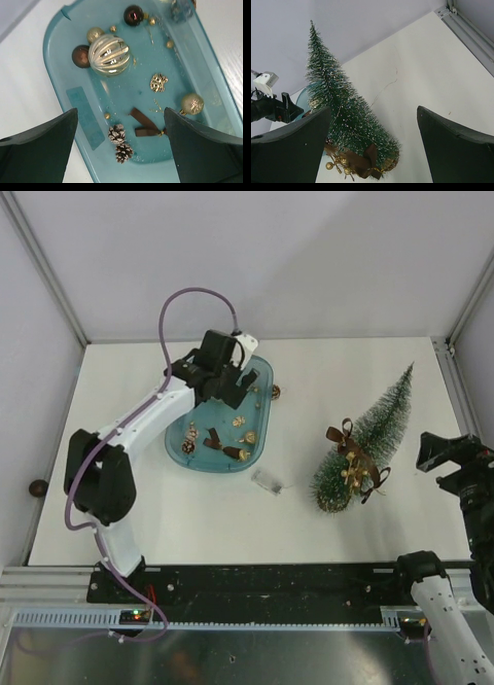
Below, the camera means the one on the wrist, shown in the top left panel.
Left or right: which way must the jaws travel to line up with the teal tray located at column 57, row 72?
Left
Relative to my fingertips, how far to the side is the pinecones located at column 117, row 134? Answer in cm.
1.0 centimeters left
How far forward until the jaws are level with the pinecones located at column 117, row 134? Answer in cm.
About 4.9 centimeters
